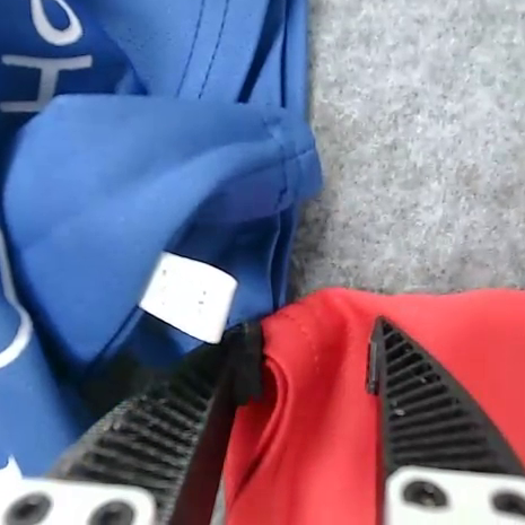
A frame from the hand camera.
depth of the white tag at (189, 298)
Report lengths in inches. Along the camera's viewing axis, the white tag at (189, 298) is 4 inches out.
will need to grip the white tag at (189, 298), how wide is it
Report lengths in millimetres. For the white tag at (189, 298), the width is 16 millimetres.
